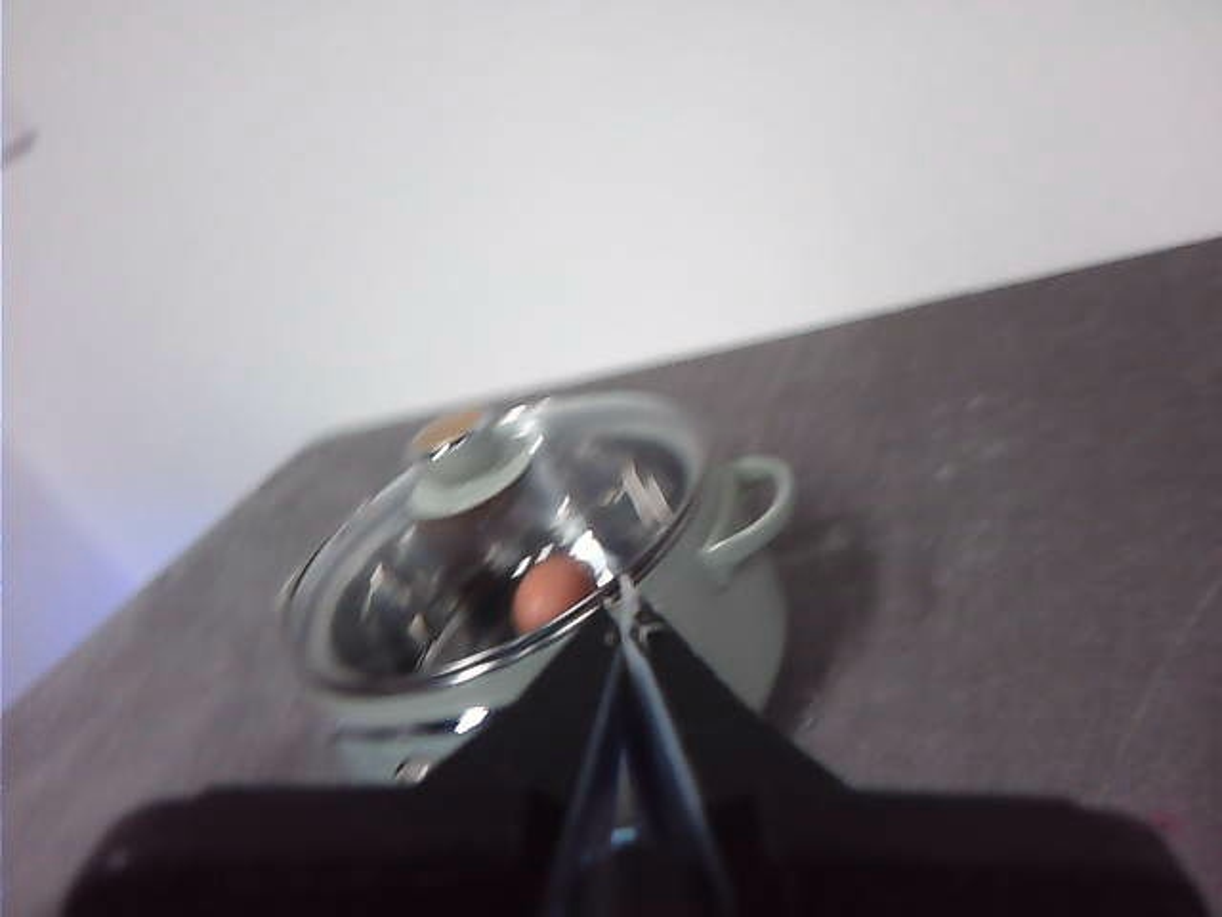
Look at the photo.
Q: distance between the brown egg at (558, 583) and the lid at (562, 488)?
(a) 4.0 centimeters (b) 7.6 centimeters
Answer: (b) 7.6 centimeters
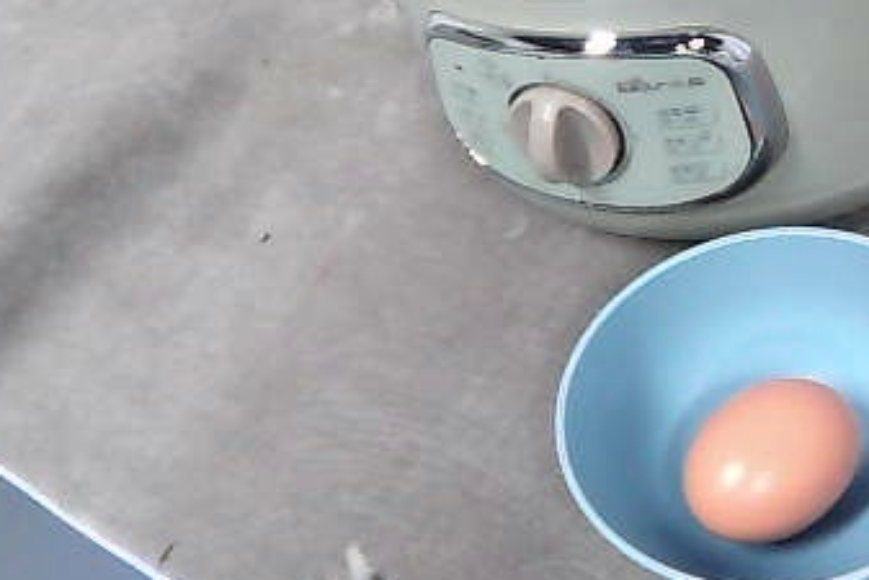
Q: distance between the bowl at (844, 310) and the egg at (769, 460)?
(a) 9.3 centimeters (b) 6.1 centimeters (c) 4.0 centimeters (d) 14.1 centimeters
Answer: (b) 6.1 centimeters
